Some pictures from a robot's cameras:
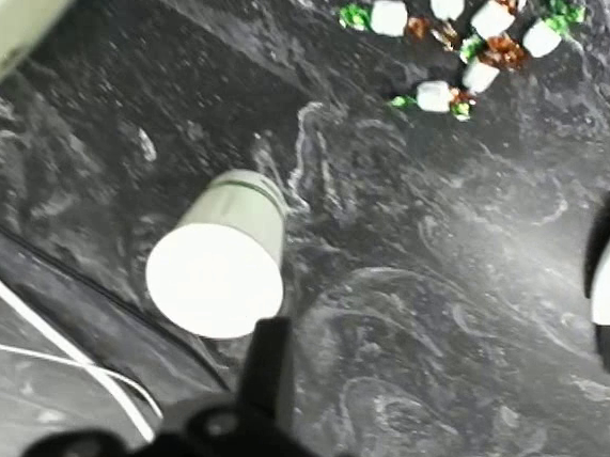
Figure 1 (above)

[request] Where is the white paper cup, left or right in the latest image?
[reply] left
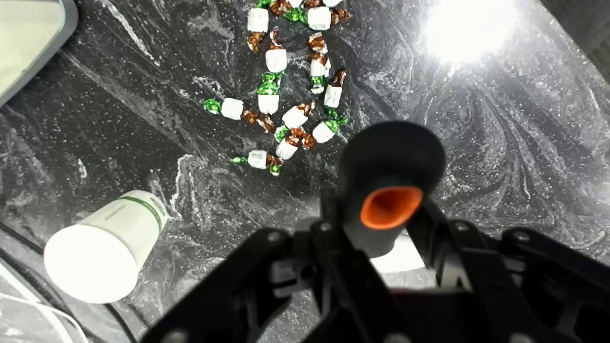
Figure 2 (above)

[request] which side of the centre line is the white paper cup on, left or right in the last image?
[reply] left
